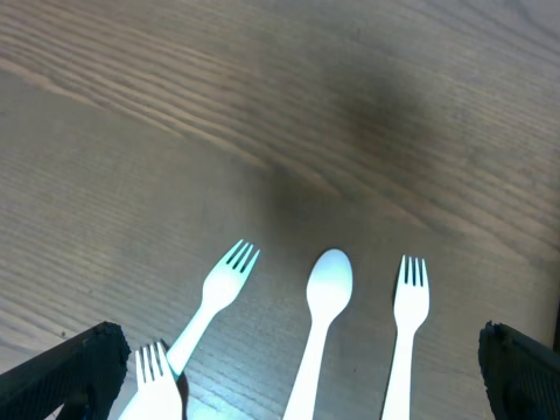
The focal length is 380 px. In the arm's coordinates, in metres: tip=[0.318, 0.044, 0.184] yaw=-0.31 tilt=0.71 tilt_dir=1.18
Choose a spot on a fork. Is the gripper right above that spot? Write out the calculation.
Fork: pixel (228, 275)
Where the gripper would land: (279, 320)
Gap right in the image ≈ -0.038 m
Gap up in the image ≈ 0.031 m
Image right, in the arm's axes = (cos(yaw), sin(yaw)) = (cos(-0.31), sin(-0.31)) = (0.952, -0.305)
Image up, in the arm's axes = (-sin(yaw), cos(yaw)) = (0.305, 0.952)
Move = gap right · image right + gap up · image up = -0.038 · (0.952, -0.305) + 0.031 · (0.305, 0.952) = (-0.027, 0.041) m
Goal = tip + move = (0.318, 0.044) + (-0.027, 0.041) = (0.291, 0.085) m
Distance to move = √((-0.027)² + 0.041²) = 0.049 m
Lined up (within 0.02 m)? 0.049 ≥ 0.02, so no
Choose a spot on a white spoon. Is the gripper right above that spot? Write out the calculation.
White spoon: pixel (331, 278)
Where the gripper would land: (279, 320)
Gap right in the image ≈ 0.038 m
Gap up in the image ≈ 0.031 m
Image right, in the arm's axes = (cos(yaw), sin(yaw)) = (cos(-0.31), sin(-0.31)) = (0.952, -0.305)
Image up, in the arm's axes = (-sin(yaw), cos(yaw)) = (0.305, 0.952)
Move = gap right · image right + gap up · image up = 0.038 · (0.952, -0.305) + 0.031 · (0.305, 0.952) = (0.046, 0.018) m
Goal = tip + move = (0.318, 0.044) + (0.046, 0.018) = (0.364, 0.062) m
Distance to move = √(0.046² + 0.018²) = 0.049 m
Lined up (within 0.02 m)? 0.049 ≥ 0.02, so no
